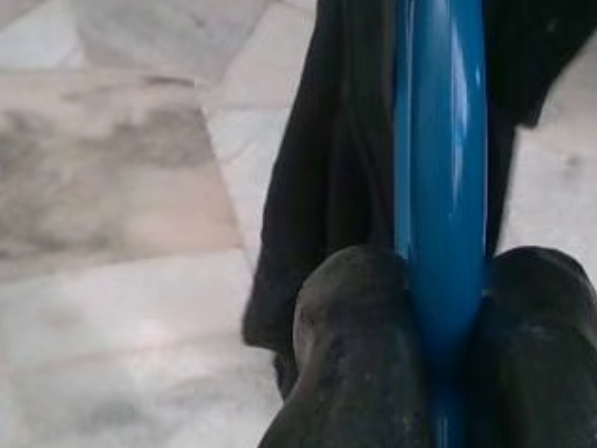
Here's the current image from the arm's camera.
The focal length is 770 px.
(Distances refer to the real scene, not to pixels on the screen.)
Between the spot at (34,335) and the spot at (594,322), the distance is 0.880 meters.
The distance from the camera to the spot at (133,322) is 0.881 meters.
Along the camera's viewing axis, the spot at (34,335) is 0.887 meters out.
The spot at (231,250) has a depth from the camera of 0.917 meters.
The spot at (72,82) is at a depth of 1.086 meters.
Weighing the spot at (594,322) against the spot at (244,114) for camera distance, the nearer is the spot at (594,322).
